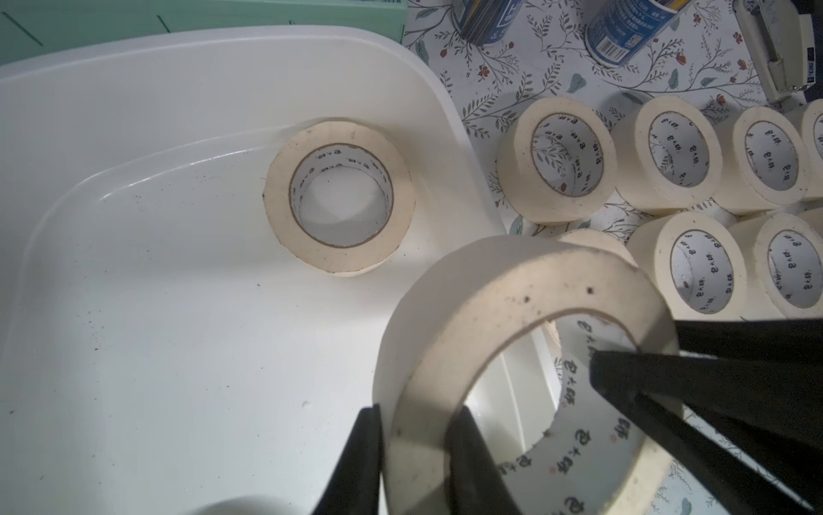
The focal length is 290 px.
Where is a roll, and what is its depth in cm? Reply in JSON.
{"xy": [555, 152], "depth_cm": 31.7}
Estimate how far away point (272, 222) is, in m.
0.214
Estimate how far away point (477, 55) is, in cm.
31.7
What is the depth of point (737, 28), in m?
0.403
